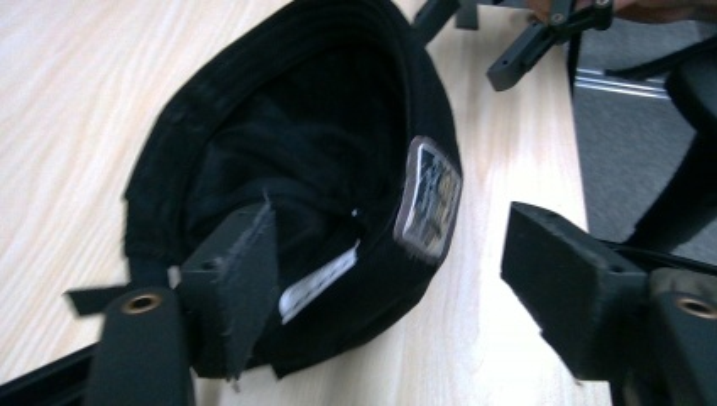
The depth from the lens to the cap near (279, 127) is 0.257 m.
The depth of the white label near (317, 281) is 0.110 m.
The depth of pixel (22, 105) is 0.280 m.
